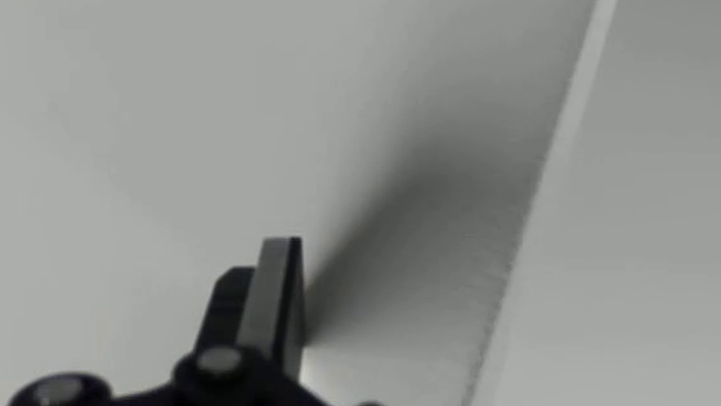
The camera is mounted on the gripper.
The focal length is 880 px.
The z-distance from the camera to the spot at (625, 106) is 0.71 m.
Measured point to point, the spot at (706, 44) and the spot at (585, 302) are 0.27 m apart.
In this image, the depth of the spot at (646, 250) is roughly 0.68 m.
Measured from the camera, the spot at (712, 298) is 0.69 m away.
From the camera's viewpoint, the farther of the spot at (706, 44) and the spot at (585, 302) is the spot at (706, 44).
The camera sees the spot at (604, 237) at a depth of 0.67 m.
